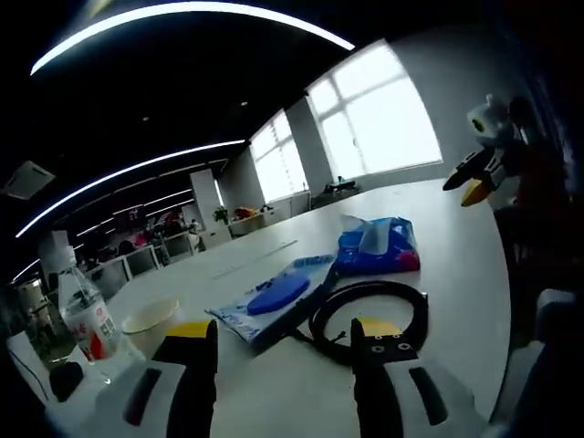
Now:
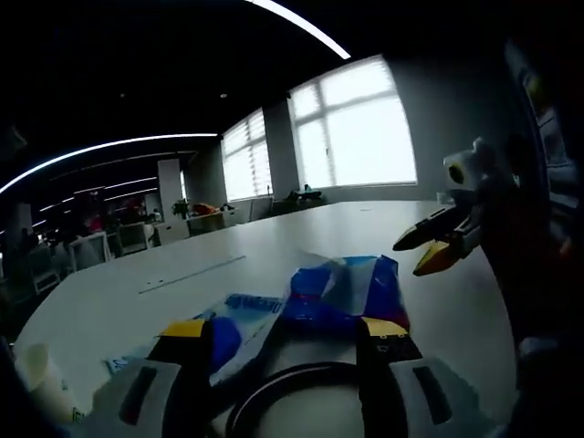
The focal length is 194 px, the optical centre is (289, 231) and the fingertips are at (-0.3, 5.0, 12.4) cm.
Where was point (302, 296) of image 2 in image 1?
[347, 249]
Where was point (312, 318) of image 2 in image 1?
[355, 260]
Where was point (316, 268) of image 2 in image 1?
[354, 230]
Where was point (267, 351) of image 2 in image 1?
[328, 285]
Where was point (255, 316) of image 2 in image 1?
[316, 268]
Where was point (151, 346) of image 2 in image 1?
[245, 299]
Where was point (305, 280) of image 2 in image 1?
[348, 239]
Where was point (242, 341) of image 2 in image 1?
[309, 282]
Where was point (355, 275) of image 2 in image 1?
[379, 229]
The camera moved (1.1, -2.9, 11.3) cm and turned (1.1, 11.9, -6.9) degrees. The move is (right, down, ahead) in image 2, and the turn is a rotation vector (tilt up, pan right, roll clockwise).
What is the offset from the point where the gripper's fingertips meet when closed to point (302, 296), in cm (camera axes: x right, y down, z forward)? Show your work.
Match in image 1: (347, 249)
Lens distortion: small
Corrected for the turn = (347, 249) rotated by (-1.1, -11.9, 6.9) degrees = (303, 256)
Parallax in y = 256 - 296 = -40 px
Pixels from centre = 256 - 231 = 25 px
Depth = (focal length * move down - pixels from centre * move ahead) / parallax = (194 * (-2.9) - 25 * 11.3) / (-40) = (-562.6 - 282.5) / (-40) = -845.1 / (-40) = 21.1 cm
Right of the camera ~ 1.5 cm
Down from the camera ~ 7.4 cm
Offset = (right, down, depth) - fingertips = (1.5, 7.4, 21.1) - (-0.3, 5.0, 12.4) = (1.8, 2.4, 8.7) cm
Would closing now pinch that exact spot? no
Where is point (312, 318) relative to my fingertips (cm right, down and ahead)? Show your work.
Match in image 1: (355, 260)
Lens distortion: small
Corrected for the turn = (355, 260) rotated by (-1.1, -11.9, 6.9) degrees = (309, 267)
Parallax in y = 267 - 318 = -51 px
Pixels from centre = 267 - 231 = 36 px
Depth = (focal length * move down - pixels from centre * move ahead) / parallax = (194 * (-2.9) - 36 * 11.3) / (-51) = (-562.6 - 406.8) / (-51) = -969.4 / (-51) = 19.0 cm
Right of the camera ~ 2.5 cm
Down from the camera ~ 9.2 cm
Offset = (right, down, depth) - fingertips = (2.5, 9.2, 19.0) - (-0.3, 5.0, 12.4) = (2.8, 4.2, 6.6) cm
Would closing now pinch that exact spot? no
